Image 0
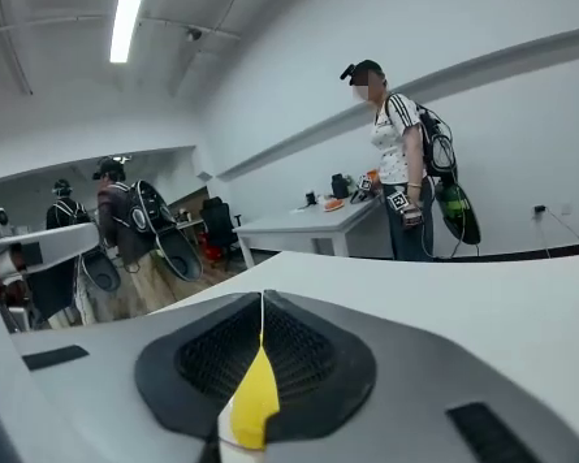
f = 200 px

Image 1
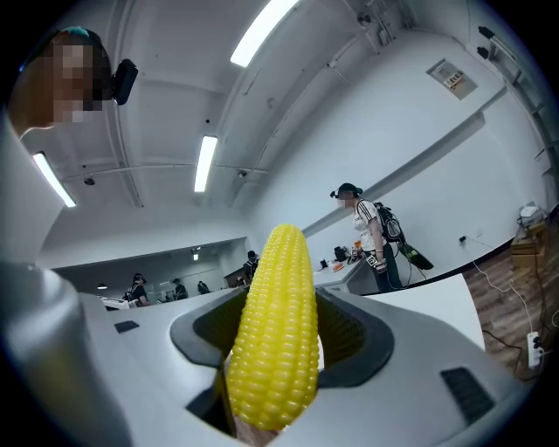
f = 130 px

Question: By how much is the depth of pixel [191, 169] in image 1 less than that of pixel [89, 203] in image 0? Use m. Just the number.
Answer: 1.82

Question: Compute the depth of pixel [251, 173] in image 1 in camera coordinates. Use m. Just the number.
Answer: 2.67

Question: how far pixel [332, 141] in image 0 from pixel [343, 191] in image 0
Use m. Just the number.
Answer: 0.54

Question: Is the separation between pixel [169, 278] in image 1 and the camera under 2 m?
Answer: no

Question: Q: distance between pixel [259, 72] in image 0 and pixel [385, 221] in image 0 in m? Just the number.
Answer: 2.13

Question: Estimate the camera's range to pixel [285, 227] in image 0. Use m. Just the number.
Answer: 1.26

